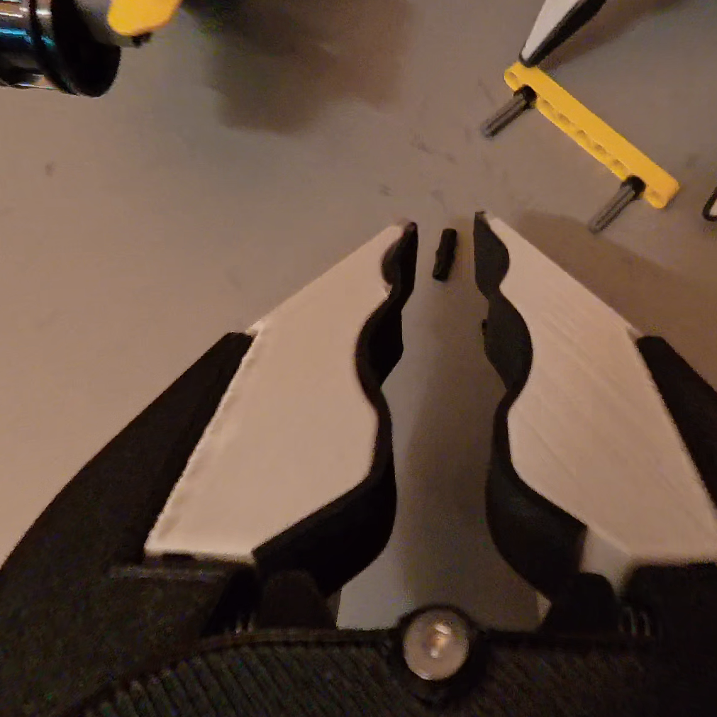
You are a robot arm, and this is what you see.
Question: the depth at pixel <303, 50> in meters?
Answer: 0.193 m.

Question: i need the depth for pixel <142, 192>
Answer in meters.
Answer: 0.182 m.

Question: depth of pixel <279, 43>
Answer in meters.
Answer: 0.194 m.

